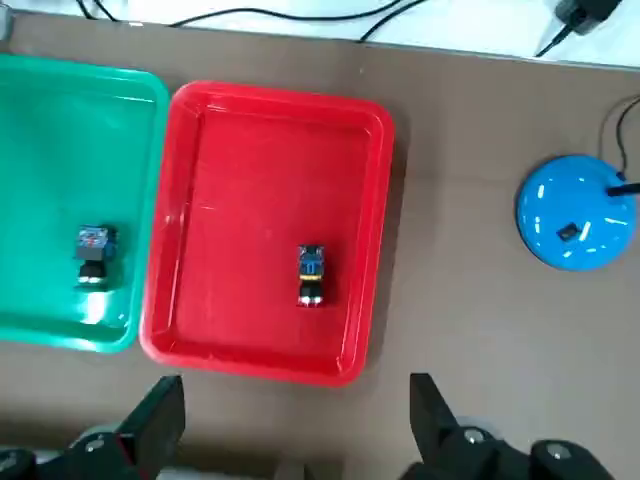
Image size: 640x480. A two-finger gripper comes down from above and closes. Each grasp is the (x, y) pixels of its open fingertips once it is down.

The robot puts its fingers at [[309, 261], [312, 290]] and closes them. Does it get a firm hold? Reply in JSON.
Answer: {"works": false, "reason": "too_narrow"}

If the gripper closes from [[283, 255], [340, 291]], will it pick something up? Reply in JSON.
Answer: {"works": true}

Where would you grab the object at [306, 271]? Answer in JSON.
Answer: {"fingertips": [[291, 275], [331, 276]]}

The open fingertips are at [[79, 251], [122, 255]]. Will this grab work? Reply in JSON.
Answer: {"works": true}

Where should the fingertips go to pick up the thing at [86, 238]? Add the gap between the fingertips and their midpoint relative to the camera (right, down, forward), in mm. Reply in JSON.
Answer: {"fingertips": [[97, 221], [106, 285]], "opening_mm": 79, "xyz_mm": [-268, 15, 470]}

